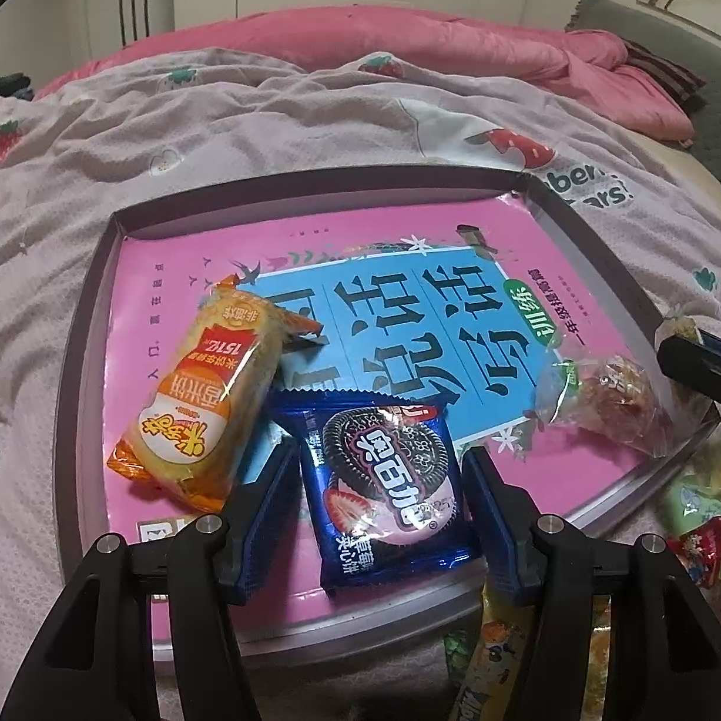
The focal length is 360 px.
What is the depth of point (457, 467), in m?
0.11
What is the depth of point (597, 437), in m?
0.15
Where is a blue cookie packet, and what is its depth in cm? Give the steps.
Location: (379, 467)
Edge pixels: (306, 493), (455, 457)
Size in the image = √((455 − 306)² + (493 − 457)²) = 153 px
Real size ≈ 4.9 cm
Depth = focal length × real size ÷ size in the image = 360 × 4.9 ÷ 153 = 11.5 cm
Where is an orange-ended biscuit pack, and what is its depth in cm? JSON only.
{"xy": [187, 441], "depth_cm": 10.2}
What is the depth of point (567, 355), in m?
0.18
